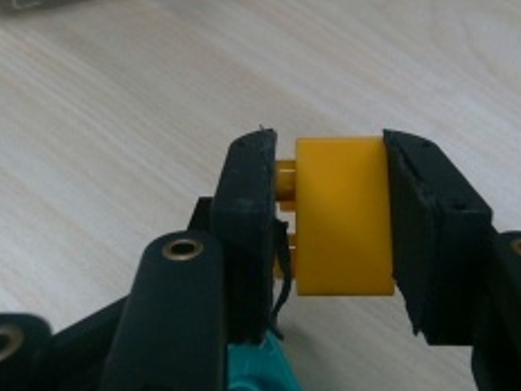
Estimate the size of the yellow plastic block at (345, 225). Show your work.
Real size ~ 3.0 cm
Opposite edges: (345, 138), (345, 294)
Apparent size = 294 - 138 = 156 px
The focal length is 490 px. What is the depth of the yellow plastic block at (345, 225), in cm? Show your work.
Distance = focal length * real size / apparent size = 490 * 3.0 / 156 = 9.4 cm
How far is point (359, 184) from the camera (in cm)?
9.4
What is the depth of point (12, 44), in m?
0.19
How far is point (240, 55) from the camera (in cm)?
18.9
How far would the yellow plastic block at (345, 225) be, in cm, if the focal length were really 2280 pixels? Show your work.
Distance = focal length * real size / apparent size = 2280 * 3.0 / 156 = 43.8 cm
